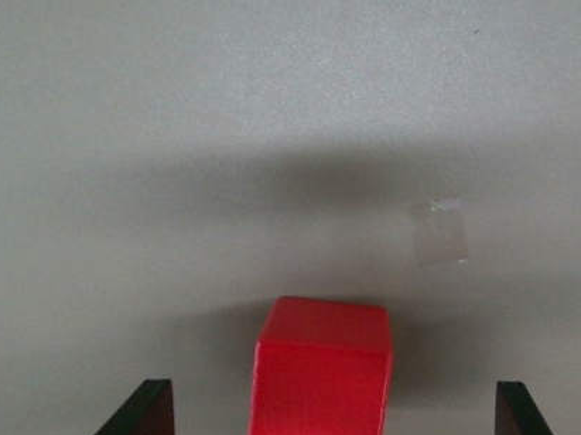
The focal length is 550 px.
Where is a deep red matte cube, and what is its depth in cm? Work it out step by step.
Location: (321, 382)
Opposite edges: (251, 378), (388, 391)
Apparent size = sqrt((388 - 251)^2 + (391 - 378)^2) = 138 px
Actual size ≈ 4.9 cm
Depth = focal length * actual size / apparent size = 550 * 4.9 / 138 = 19.5 cm
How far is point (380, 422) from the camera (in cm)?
20.0
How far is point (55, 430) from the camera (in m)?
0.245
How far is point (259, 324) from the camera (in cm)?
24.3
